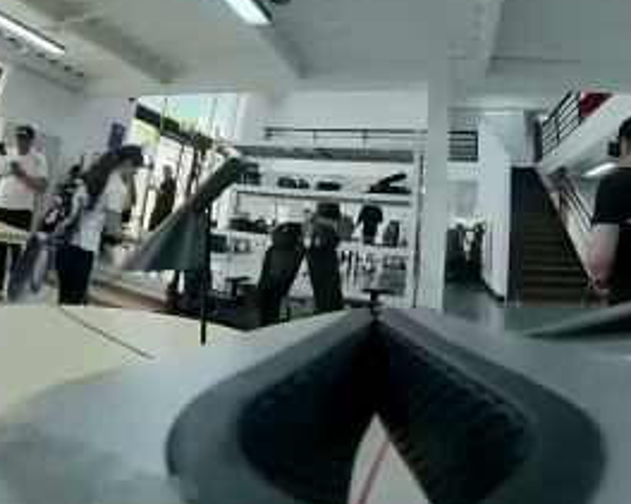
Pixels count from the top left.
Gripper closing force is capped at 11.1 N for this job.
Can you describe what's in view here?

A gripper's dark fingers sit over a light surface in a bright white workspace, with people at the sides, black chairs, shelving and a staircase behind.

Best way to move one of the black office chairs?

Push it slowly by the backrest

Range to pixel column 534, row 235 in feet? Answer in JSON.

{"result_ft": 14.2}

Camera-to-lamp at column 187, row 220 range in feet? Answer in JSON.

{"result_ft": 2.1}

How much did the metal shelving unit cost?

I can't tell its price from a photo.

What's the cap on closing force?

11.1 N

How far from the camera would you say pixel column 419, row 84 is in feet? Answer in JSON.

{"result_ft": 8.8}

